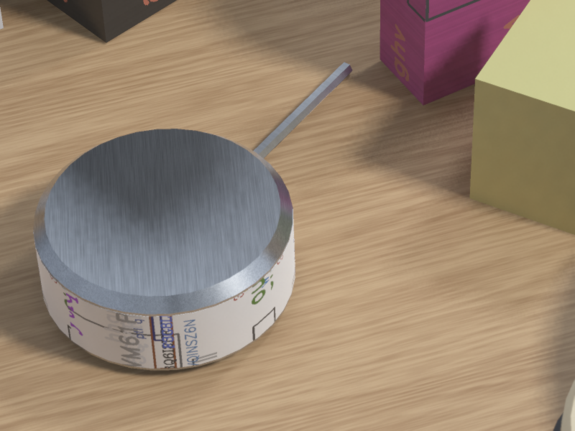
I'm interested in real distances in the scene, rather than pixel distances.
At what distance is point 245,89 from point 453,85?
0.077 m

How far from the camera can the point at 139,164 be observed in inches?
28.20

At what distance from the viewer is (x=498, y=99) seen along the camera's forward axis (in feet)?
2.335

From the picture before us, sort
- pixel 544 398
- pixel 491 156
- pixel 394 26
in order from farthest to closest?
pixel 394 26, pixel 491 156, pixel 544 398

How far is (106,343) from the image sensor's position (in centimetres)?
68.9

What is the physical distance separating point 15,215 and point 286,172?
0.096m

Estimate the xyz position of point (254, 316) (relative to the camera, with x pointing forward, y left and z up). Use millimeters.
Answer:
(693, 11, -32)

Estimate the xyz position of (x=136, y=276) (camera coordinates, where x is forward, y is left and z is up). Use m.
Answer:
(0.680, 0.048, -0.019)

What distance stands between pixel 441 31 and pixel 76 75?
13.9cm

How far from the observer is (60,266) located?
27.00 inches

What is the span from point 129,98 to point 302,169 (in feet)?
0.246

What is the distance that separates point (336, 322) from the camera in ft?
2.333

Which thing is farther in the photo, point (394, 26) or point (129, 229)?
point (394, 26)

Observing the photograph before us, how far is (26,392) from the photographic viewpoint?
0.694 m

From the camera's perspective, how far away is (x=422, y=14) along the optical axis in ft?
2.475

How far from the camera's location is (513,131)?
28.27 inches

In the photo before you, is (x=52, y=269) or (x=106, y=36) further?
(x=106, y=36)

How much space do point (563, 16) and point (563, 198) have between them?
0.203ft

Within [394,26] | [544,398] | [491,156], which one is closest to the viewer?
[544,398]

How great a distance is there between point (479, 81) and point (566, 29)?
1.56 inches

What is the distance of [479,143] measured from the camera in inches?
28.73

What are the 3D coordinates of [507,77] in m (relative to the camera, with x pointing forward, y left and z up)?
(0.710, -0.072, 0.045)
